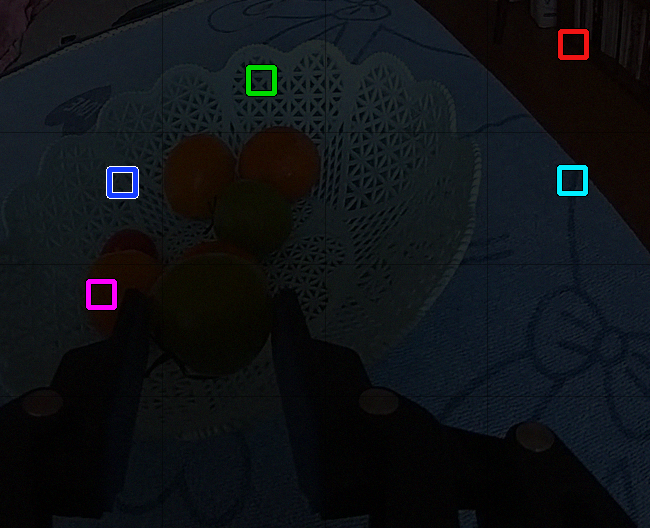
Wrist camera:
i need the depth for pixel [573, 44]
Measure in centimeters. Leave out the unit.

158.4

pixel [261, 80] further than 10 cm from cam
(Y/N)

Y

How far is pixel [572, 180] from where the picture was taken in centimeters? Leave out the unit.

24.4

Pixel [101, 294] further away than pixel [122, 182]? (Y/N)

N

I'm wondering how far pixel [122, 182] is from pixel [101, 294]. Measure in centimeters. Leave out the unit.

9.0

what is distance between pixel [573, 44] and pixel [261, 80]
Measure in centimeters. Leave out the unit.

173.5

